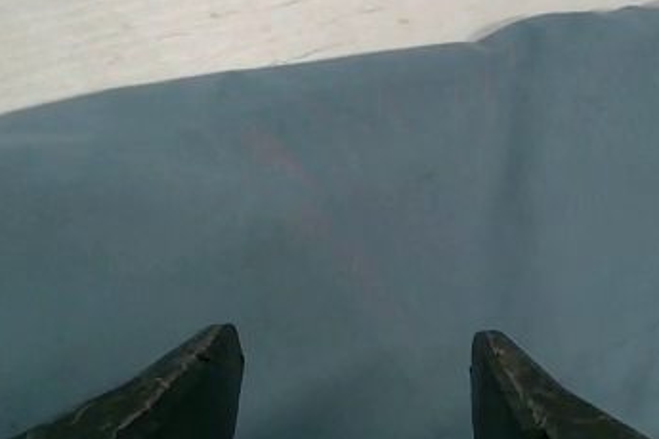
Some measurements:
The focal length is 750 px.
Would rotating the camera to the right push the teal cloth at 629,189 further from the centre of view?
no
Panning which way, right or left, would be sensible if you want the teal cloth at 629,189 centred in the shot?
right
